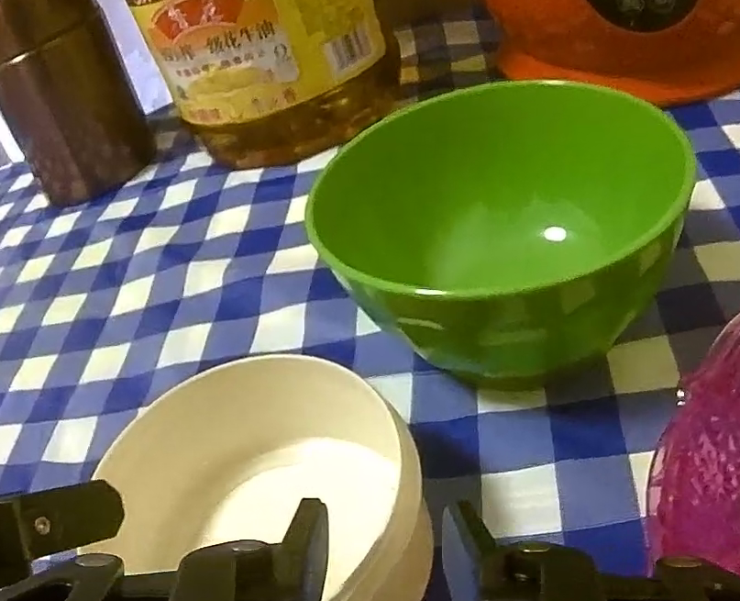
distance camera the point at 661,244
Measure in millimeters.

206 millimeters

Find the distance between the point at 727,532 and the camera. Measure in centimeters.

17.5 centimeters

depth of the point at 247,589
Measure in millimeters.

84 millimeters

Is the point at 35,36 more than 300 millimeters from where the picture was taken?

yes

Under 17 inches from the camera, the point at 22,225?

no

